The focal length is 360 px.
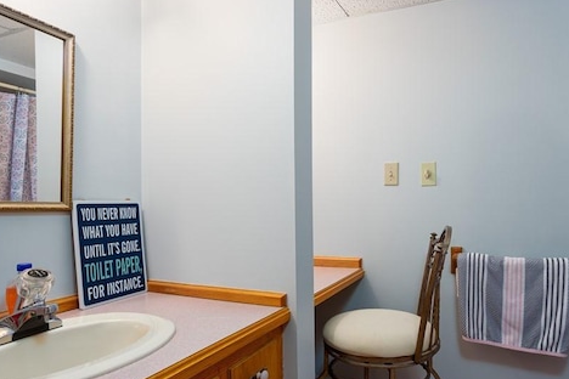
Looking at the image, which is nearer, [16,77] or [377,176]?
[16,77]

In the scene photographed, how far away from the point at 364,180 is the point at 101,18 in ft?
4.21

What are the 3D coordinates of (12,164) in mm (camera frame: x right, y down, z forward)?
(-667, -59, 986)

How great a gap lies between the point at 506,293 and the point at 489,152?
0.65m

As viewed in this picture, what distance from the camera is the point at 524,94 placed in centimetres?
156

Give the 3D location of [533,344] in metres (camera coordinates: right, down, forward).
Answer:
(1.08, 0.67, 1.43)

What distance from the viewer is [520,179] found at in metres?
1.55

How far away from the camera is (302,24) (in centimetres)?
110

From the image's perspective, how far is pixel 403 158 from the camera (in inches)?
70.9

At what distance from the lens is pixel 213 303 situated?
3.59 feet

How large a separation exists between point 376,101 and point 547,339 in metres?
1.36

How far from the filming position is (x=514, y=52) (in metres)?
1.60

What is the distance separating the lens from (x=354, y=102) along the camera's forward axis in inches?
75.9

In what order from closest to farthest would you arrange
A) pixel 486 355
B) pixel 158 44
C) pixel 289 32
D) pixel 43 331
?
1. pixel 43 331
2. pixel 289 32
3. pixel 158 44
4. pixel 486 355

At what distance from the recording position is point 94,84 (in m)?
1.19

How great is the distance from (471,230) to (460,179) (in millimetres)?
252

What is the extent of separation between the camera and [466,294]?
1.56 metres

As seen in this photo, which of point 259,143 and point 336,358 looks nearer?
point 259,143

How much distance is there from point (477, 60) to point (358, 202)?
0.90 meters

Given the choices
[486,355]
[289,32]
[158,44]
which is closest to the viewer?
[289,32]

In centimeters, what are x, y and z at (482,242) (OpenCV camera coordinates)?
(94, 25, 161)

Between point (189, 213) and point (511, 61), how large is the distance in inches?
61.7

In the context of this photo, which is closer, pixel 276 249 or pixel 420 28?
pixel 276 249
